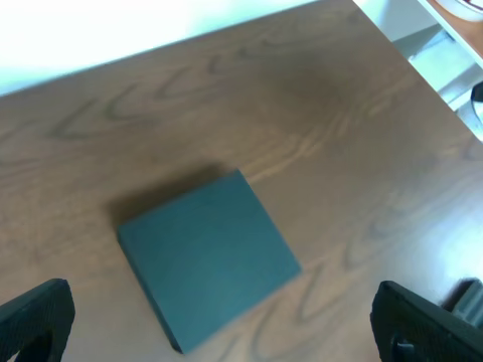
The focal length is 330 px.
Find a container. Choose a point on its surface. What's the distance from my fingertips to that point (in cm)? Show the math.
Where the fingertips would meet: at (216, 297), depth: about 9.5 cm
Container: at (204, 250), depth: about 44.9 cm
Forward = object depth - fingertip depth = 44.9 - 9.5 = 35.4 cm
Right of the fingertips: about -2.0 cm
Down from the fingertips: about 6.1 cm
Distance = sqrt(forward^2 + right^2 + down^2) = sqrt(35.4^2 + (-2.0)^2 + 6.1^2) = 36.0 cm
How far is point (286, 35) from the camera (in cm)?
80.6
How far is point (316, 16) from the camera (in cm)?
87.1
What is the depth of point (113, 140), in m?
0.572
